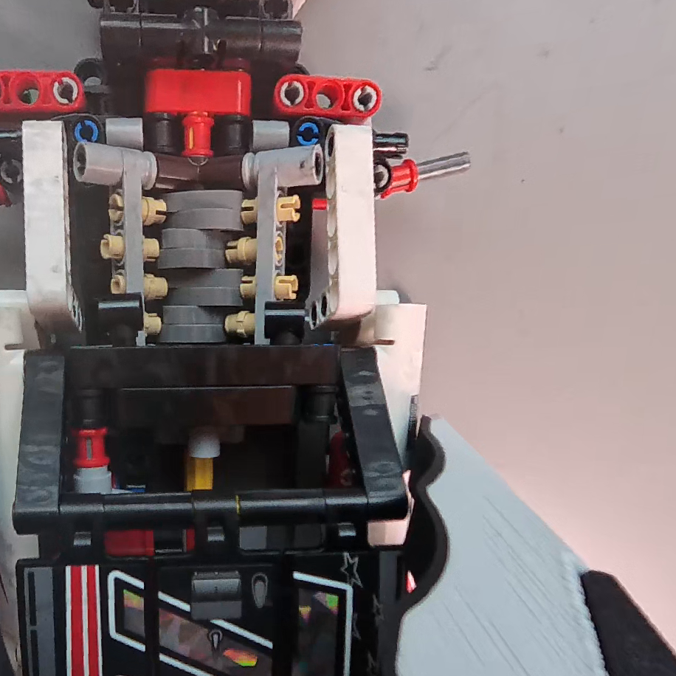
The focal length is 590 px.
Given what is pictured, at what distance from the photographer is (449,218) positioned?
186 millimetres

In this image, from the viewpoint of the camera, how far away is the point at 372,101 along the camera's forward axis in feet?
0.490

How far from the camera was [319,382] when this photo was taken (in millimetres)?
124

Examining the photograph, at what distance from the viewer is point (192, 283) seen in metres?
0.132

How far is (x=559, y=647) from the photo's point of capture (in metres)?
0.077

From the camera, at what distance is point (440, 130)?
0.184m

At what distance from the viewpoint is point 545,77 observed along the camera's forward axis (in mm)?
192
